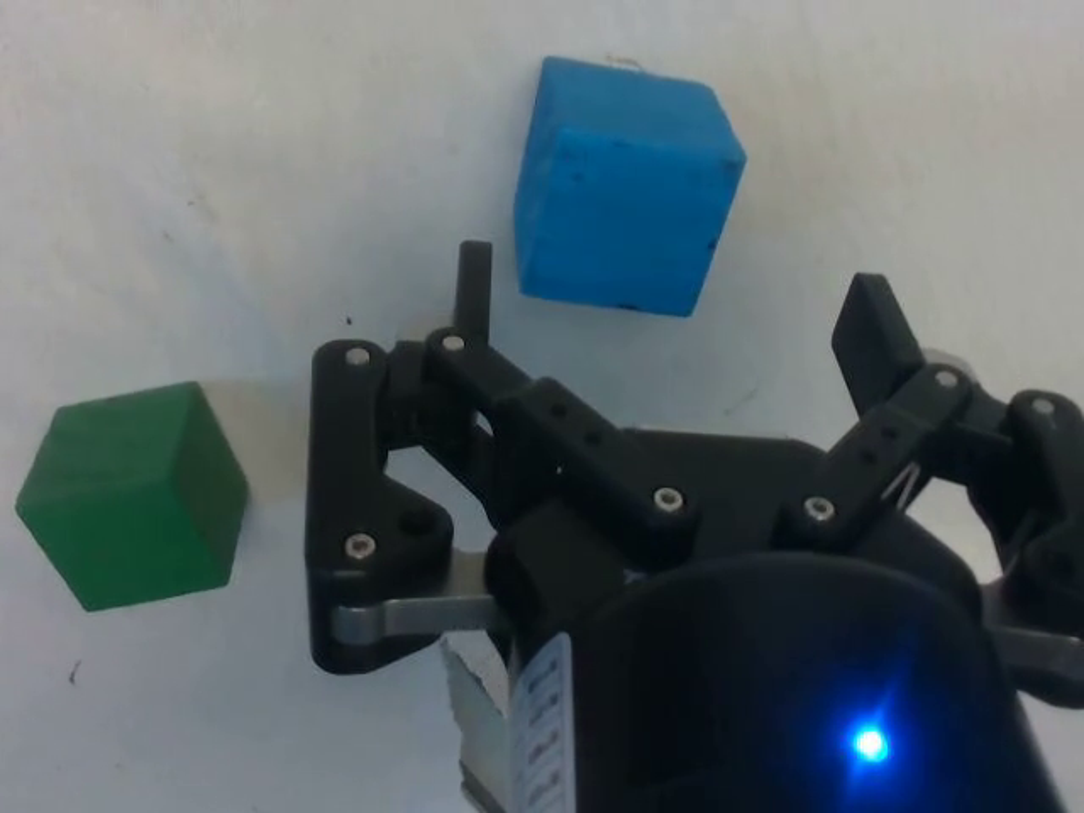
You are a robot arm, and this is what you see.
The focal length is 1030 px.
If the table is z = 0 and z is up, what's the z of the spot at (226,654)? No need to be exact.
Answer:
It's 0.00 meters up.
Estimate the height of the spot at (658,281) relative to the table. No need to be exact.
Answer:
Its height is 0.05 meters.
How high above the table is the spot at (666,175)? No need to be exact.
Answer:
It's 0.05 meters up.
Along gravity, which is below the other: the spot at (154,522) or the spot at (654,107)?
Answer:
It's the spot at (654,107).
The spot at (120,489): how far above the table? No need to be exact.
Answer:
Its height is 0.05 meters.
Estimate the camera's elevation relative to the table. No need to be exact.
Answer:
The camera is at 0.29 meters.
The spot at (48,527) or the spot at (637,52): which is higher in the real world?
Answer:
It's the spot at (48,527).
